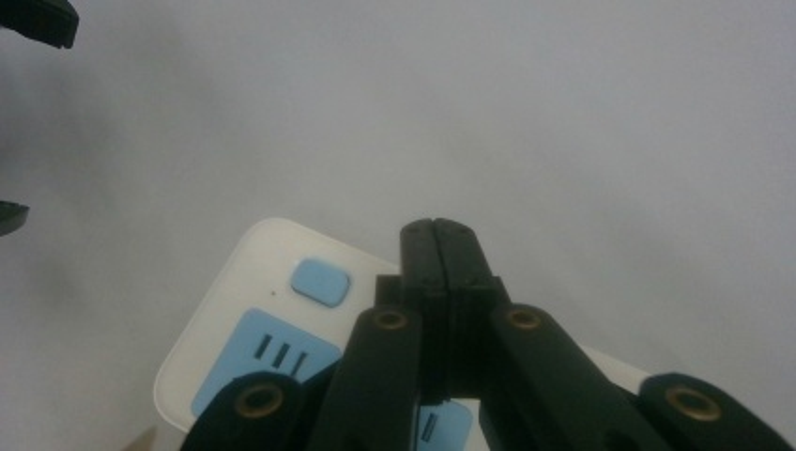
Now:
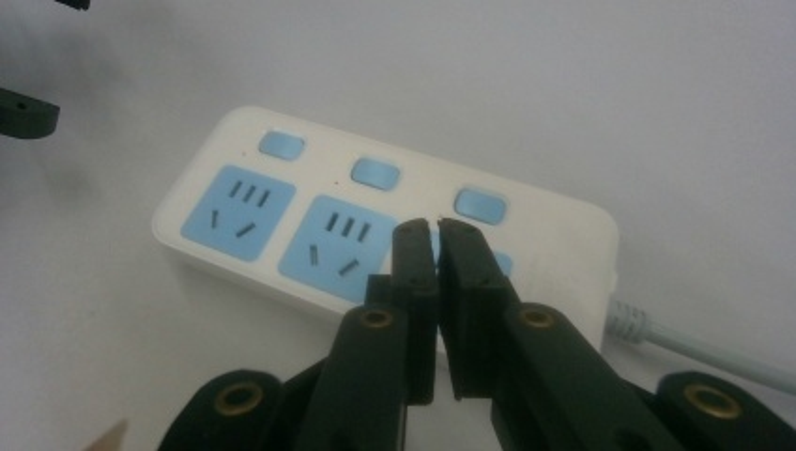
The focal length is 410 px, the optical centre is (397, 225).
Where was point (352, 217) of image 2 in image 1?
hidden
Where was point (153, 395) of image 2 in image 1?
out of view
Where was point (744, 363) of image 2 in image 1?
out of view
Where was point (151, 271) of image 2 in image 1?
[153, 414]
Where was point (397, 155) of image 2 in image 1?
hidden
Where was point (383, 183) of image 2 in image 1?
hidden
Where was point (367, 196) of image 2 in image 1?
hidden
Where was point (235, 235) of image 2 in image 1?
hidden
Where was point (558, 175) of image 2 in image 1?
[648, 308]
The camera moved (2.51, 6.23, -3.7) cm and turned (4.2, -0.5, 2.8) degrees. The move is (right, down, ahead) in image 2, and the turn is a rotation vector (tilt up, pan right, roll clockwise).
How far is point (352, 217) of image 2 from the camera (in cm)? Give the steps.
Match in image 1: hidden, so can't triangulate
Depth by eye ≈ 15.1 cm
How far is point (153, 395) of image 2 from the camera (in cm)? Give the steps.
Match in image 1: out of view, so can't triangulate
Depth by eye ≈ 15.4 cm
